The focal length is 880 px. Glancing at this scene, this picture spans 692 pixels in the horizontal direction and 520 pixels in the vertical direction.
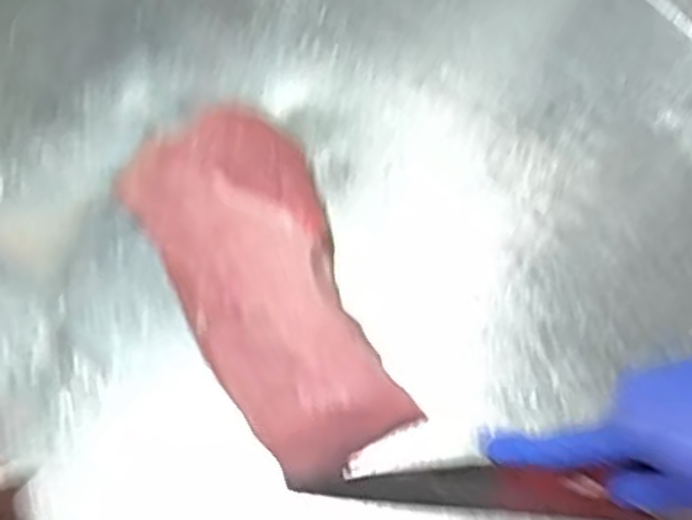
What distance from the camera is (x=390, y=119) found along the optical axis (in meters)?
0.660

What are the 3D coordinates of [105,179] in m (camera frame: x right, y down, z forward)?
(-0.176, -0.059, 0.649)

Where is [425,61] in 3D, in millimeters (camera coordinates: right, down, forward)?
(60, -148, 661)

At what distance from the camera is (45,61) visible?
686 millimetres

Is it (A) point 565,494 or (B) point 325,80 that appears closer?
(A) point 565,494

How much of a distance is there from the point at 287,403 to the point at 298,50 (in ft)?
0.903

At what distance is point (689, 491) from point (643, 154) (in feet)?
0.867

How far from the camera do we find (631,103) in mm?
637

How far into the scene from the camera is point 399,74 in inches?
25.95

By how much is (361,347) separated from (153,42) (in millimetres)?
296

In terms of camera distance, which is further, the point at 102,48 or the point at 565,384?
the point at 102,48

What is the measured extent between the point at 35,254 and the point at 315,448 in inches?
9.81

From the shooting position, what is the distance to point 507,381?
57.6 centimetres

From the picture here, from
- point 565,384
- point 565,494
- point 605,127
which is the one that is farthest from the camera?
point 605,127

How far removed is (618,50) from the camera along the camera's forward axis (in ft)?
2.130

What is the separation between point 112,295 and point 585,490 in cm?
34.1

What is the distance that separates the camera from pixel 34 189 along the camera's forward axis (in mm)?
649

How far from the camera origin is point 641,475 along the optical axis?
1.547 feet

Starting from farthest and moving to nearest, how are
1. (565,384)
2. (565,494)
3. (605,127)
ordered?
(605,127)
(565,384)
(565,494)

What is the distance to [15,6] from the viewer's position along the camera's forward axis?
70.8 cm

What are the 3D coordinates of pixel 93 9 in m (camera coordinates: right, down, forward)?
(-0.197, -0.196, 0.696)

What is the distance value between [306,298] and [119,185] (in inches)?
6.52

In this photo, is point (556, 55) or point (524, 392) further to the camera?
point (556, 55)
